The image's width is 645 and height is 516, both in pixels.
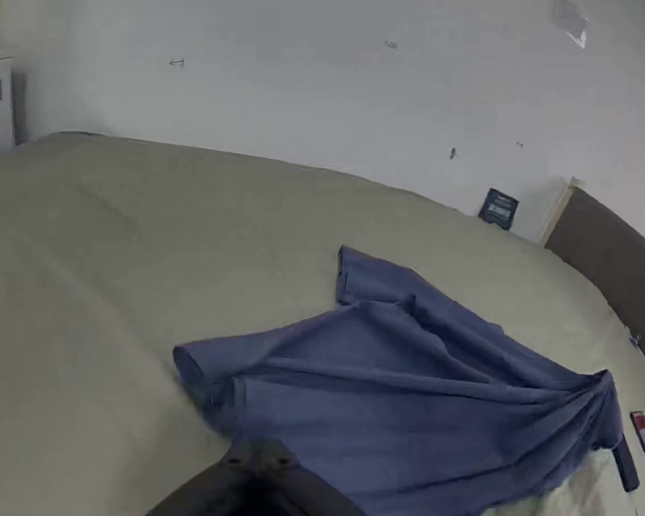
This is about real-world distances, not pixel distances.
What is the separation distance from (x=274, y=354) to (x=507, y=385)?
0.319 meters

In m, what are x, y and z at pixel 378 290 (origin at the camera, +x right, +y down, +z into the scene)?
(0.078, 0.043, 0.437)

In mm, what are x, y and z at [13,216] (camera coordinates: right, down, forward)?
(-499, -96, 358)

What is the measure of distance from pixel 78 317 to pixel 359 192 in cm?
73.9

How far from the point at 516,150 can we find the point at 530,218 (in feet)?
1.071

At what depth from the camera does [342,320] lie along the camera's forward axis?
1.215 feet

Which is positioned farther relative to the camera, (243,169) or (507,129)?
(507,129)

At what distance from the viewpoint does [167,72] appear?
850 mm

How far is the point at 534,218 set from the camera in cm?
126.0

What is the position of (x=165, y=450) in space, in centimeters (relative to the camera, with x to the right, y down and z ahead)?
(-11.6, 14.5, 19.0)

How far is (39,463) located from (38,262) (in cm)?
27.3

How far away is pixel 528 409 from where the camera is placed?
0.315 m

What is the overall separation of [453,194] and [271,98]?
0.736 m

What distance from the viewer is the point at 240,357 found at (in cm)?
26.1

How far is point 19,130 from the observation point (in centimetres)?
80.6

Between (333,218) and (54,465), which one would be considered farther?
(333,218)

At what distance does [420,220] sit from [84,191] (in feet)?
2.552

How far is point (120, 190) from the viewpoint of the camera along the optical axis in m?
0.516

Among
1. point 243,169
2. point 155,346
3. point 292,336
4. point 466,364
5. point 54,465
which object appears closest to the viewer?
point 54,465

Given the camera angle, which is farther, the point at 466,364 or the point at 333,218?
the point at 333,218

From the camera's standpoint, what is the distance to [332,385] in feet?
0.901

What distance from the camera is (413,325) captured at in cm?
38.8

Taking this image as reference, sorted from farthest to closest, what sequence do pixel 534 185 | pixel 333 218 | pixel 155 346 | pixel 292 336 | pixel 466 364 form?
1. pixel 534 185
2. pixel 333 218
3. pixel 466 364
4. pixel 292 336
5. pixel 155 346
